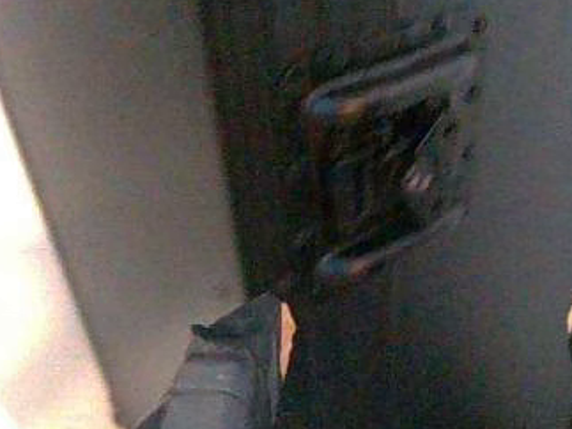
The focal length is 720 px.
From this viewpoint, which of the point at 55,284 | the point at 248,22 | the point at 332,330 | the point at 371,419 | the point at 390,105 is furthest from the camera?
the point at 55,284

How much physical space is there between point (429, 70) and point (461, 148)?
55 mm

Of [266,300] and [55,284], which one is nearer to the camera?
[266,300]

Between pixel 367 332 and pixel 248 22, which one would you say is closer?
pixel 248 22

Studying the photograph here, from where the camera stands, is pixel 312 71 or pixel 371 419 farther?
pixel 371 419

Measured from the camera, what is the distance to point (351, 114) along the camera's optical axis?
0.264 meters

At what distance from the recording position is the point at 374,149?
0.285 metres

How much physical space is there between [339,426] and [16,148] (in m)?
0.471

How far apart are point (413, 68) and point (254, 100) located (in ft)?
0.230

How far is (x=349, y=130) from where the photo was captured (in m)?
0.271

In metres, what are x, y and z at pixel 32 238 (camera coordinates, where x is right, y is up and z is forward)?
(-0.262, -0.025, 0.783)

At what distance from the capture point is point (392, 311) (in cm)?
35.7

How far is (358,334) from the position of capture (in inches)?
13.79

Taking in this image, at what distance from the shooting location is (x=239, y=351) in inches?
3.27

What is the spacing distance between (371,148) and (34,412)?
75.4cm

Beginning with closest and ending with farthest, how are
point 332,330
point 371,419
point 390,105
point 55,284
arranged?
point 390,105 → point 332,330 → point 371,419 → point 55,284

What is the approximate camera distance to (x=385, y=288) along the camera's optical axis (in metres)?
0.343

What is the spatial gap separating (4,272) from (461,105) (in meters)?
0.620

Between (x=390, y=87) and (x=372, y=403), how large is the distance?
199mm

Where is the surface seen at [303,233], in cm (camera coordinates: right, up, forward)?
(0.8, -0.7, 29.0)

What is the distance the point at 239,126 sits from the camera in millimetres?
248

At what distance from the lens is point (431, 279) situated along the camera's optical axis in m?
0.365

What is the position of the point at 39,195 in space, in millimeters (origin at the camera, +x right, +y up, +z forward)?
(-238, 18, 731)
